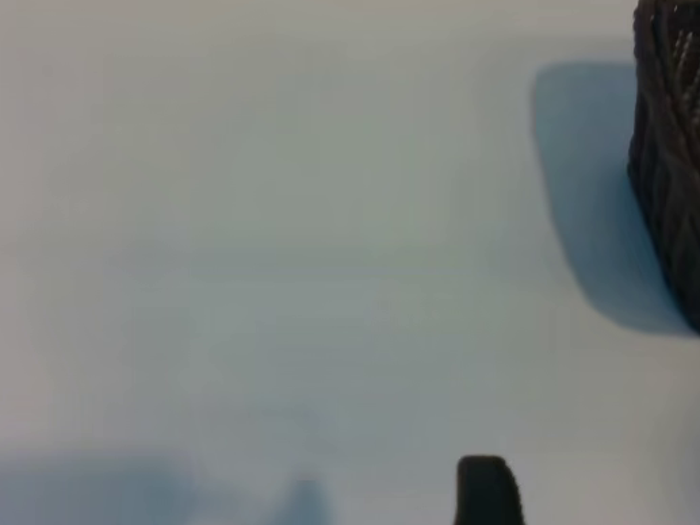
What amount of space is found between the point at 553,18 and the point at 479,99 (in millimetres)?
124

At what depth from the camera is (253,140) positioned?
0.467m

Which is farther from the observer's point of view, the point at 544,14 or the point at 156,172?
the point at 544,14

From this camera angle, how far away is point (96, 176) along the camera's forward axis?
441 millimetres

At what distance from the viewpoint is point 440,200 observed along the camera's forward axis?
45.2 centimetres

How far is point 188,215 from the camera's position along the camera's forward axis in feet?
1.413

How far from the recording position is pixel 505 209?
0.452 meters

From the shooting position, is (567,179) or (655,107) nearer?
(655,107)

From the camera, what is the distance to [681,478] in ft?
1.174

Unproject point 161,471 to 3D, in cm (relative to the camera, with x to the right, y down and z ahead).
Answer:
(-9.0, 10.0, 33.9)

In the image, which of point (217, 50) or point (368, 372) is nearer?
point (368, 372)

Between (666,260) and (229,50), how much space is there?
32.7 centimetres

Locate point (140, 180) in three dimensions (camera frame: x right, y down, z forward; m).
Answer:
(-0.130, -0.051, 0.442)

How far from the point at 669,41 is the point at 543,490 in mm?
267

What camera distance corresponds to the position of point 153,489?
0.333 m

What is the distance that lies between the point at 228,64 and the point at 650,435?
14.34 inches

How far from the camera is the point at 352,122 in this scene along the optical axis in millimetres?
483

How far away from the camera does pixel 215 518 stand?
327mm

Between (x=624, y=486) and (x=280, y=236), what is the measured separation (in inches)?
9.27

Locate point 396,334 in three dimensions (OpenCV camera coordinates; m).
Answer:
(0.026, 0.041, 0.395)

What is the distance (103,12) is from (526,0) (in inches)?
13.01
